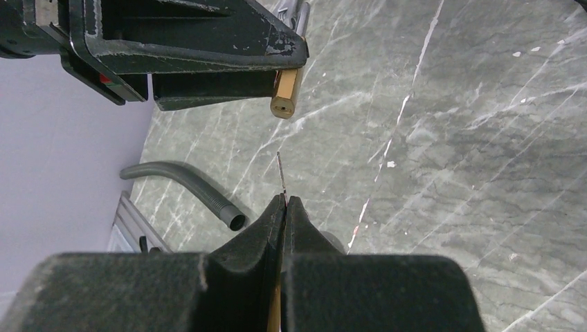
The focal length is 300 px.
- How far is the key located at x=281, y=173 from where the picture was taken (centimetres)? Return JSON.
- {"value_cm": 34.6}
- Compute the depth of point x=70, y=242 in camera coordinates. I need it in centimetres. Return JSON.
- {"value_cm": 60.9}
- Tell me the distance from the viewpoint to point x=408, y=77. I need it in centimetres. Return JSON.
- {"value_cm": 26.7}
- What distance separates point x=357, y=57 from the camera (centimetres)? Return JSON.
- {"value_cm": 30.4}
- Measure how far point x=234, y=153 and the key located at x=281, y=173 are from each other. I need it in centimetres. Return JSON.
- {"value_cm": 10.0}
